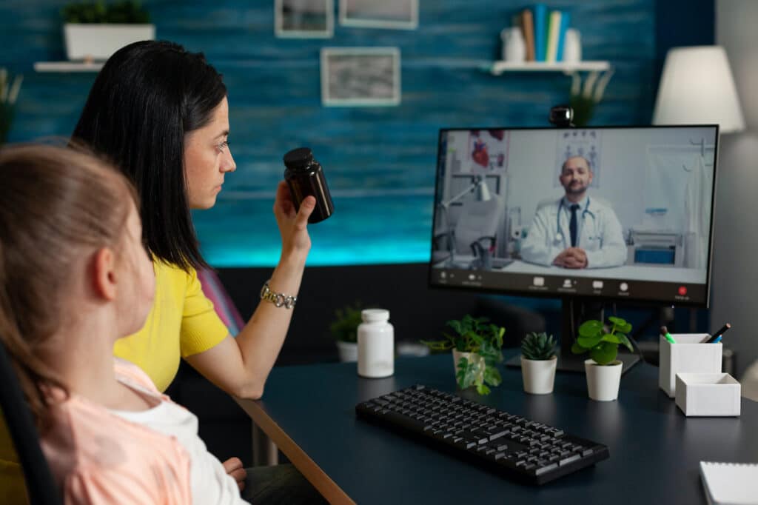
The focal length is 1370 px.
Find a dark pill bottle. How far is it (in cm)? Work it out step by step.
Location: (308, 183)
Endpoints: (292, 149), (323, 219)
Apparent size = √((323 − 292)² + (219 − 149)²) = 77 px
Physical size ≈ 13.4 cm
Depth = focal length × physical size / apparent size = 1370 × 13.4 / 77 = 238.4 cm
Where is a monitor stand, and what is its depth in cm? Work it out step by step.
Location: (568, 336)
Endpoints: (505, 361), (637, 355)
Apparent size = √((637 − 505)² + (361 − 355)²) = 132 px
Physical size ≈ 23.6 cm
Depth = focal length × physical size / apparent size = 1370 × 23.6 / 132 = 244.9 cm
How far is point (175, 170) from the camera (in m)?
2.186
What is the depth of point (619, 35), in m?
4.647
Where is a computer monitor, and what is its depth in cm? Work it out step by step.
Location: (577, 216)
Endpoints: (434, 214), (711, 216)
Apparent size = √((711 − 434)² + (216 − 214)²) = 277 px
Physical size ≈ 49.2 cm
Depth = focal length × physical size / apparent size = 1370 × 49.2 / 277 = 243.3 cm
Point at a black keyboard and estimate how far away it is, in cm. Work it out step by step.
Location: (483, 433)
Endpoints: (355, 406), (605, 458)
Apparent size = √((605 − 355)² + (458 − 406)²) = 255 px
Physical size ≈ 36.5 cm
Depth = focal length × physical size / apparent size = 1370 × 36.5 / 255 = 196.1 cm
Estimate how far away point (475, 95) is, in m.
4.523
